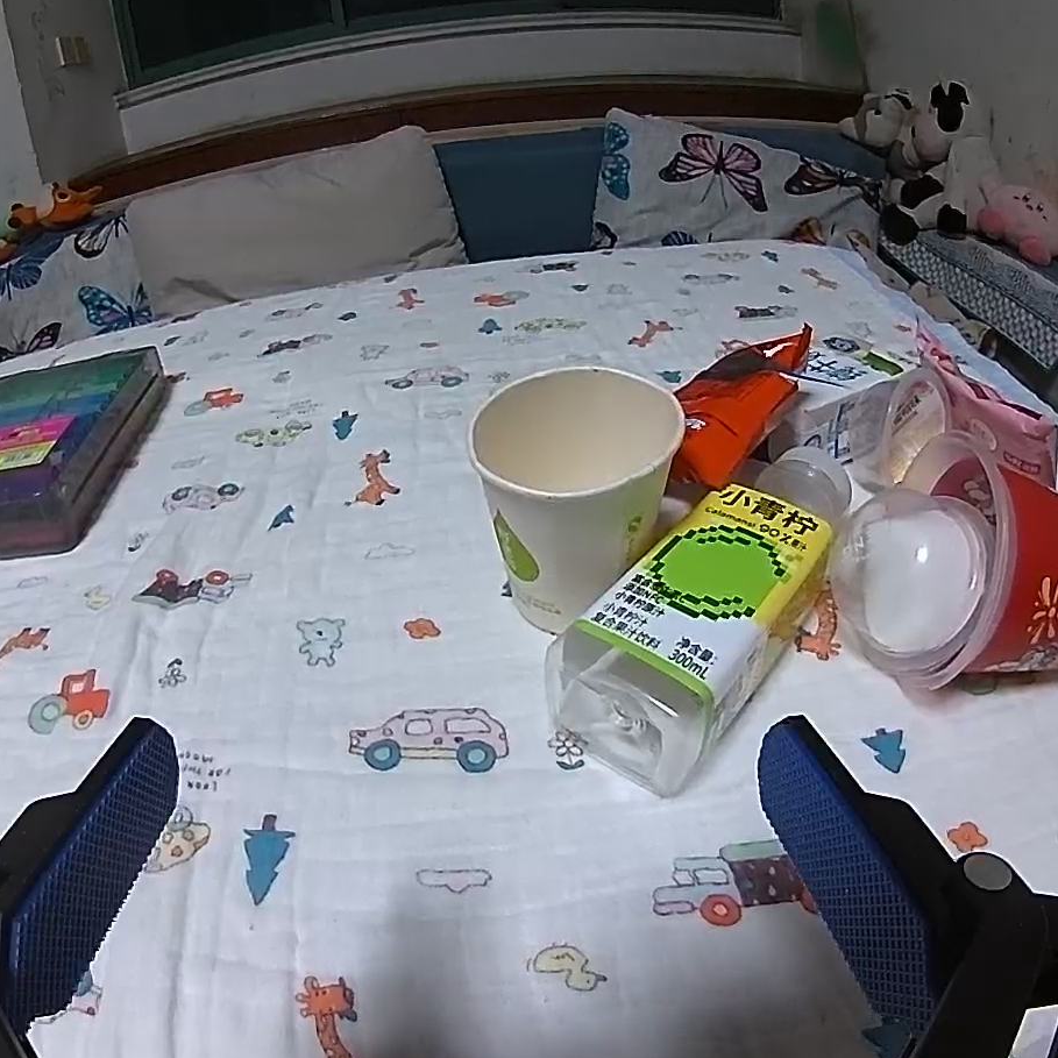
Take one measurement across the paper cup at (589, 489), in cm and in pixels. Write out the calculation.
True span ≈ 6.0 cm
Opposite edges: (491, 520), (668, 466)
Apparent span = √((668 − 491)² + (520 − 466)²) = 185 px
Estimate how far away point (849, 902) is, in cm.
7.3
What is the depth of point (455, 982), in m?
0.171
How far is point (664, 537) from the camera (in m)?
0.247
